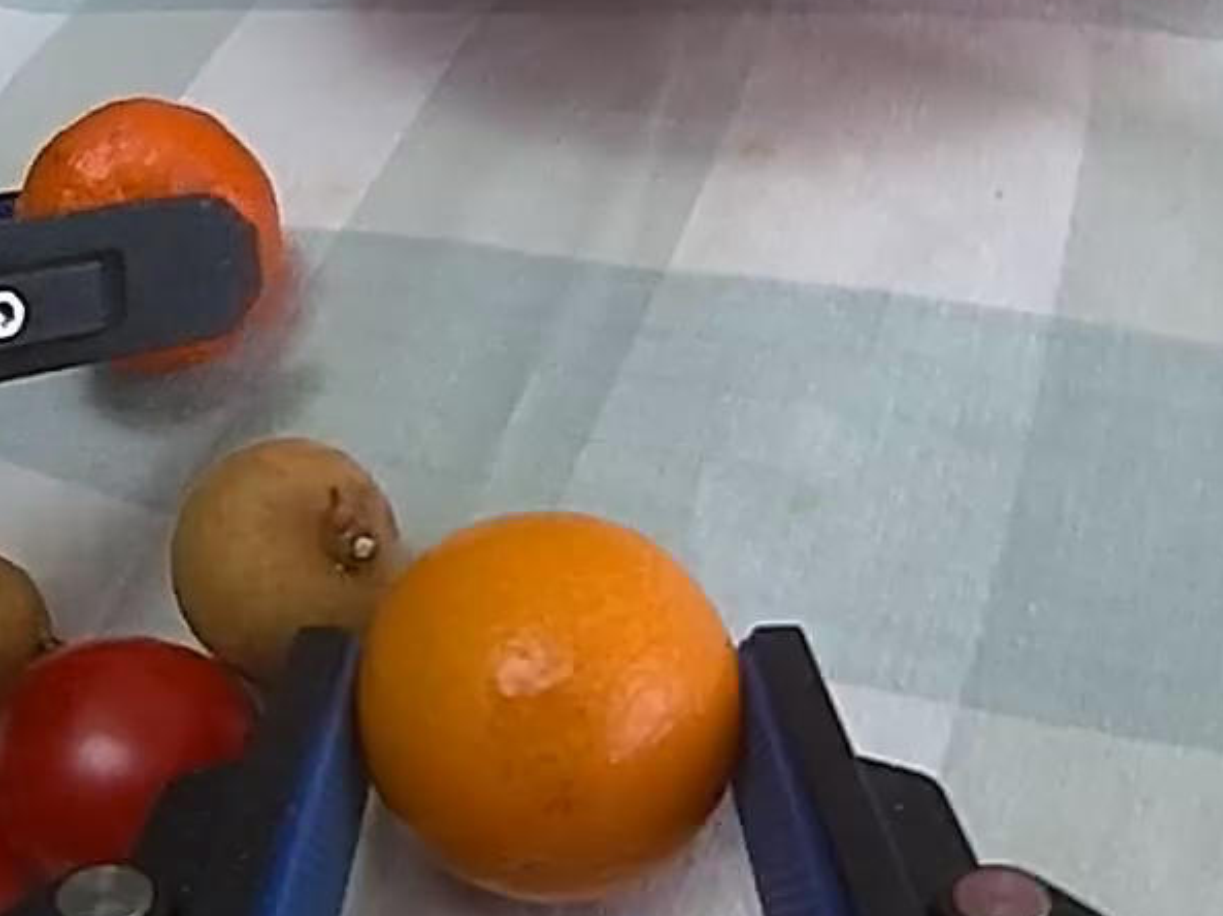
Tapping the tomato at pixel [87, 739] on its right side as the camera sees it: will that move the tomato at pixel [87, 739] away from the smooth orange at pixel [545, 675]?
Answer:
yes
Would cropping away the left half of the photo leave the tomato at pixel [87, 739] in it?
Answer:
no
